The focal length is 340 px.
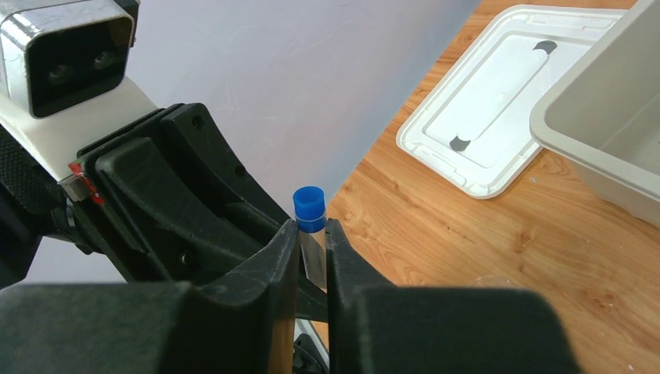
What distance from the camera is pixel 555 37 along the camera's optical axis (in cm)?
47.1

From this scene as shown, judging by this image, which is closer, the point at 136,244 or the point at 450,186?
the point at 136,244

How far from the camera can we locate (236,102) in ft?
1.761

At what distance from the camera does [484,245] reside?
409mm

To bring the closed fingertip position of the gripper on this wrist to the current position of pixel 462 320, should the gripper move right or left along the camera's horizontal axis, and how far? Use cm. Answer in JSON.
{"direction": "right", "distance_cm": 1.9}

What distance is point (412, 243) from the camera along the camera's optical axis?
47.9cm

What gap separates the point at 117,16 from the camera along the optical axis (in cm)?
12.6

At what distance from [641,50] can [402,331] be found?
390mm

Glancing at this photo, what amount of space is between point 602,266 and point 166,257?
38.6cm

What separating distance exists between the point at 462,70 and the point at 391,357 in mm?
612

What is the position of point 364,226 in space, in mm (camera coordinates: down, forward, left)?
(68, 555, -62)

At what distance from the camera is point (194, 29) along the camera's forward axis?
46.8 cm

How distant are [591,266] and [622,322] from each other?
5.3 centimetres

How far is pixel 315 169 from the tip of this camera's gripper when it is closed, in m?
0.511

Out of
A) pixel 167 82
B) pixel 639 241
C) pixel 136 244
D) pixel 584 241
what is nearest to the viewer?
pixel 136 244

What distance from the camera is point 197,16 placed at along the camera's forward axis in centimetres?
46.3

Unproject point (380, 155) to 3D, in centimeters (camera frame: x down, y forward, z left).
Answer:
(-5.4, 61.0, -9.7)

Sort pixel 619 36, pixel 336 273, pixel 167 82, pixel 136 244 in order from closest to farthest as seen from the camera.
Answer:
pixel 336 273
pixel 136 244
pixel 619 36
pixel 167 82

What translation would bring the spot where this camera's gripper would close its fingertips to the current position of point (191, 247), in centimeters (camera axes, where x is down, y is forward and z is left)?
(1.0, 0.9, 5.8)

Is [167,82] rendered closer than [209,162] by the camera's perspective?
No

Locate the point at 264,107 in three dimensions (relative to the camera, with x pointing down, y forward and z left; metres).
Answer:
(-0.130, 0.560, 0.105)

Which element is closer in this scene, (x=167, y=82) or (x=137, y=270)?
(x=137, y=270)

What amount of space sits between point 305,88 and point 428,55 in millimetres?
271

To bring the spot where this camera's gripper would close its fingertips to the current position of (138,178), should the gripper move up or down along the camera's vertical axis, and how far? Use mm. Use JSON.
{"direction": "up", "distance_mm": 22}

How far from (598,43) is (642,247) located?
19.2 centimetres

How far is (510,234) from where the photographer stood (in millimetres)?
394

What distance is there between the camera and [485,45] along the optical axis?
0.551 meters
